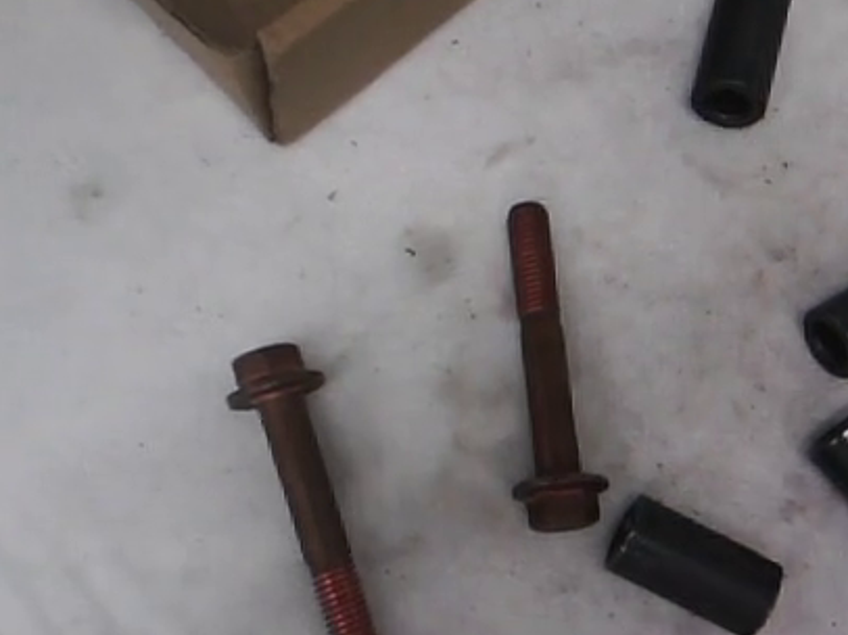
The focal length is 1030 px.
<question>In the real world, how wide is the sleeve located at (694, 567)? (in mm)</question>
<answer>17</answer>
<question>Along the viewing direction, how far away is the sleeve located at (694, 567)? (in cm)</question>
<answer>21.2</answer>
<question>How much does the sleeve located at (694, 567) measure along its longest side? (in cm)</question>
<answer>3.6</answer>
